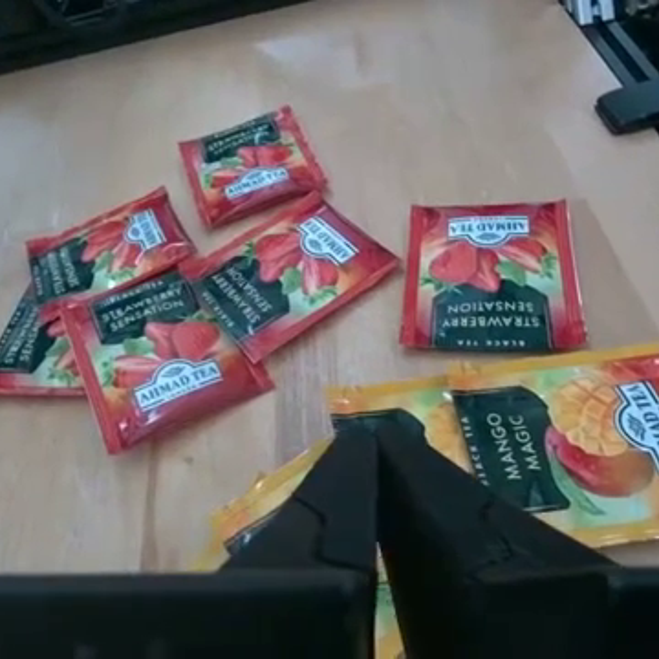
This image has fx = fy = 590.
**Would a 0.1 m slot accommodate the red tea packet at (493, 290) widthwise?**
Yes.

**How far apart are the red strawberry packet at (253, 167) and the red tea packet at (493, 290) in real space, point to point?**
Approximately 0.140 m.

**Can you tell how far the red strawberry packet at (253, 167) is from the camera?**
Approximately 0.298 m.

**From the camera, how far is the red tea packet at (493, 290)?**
Approximately 0.226 m.

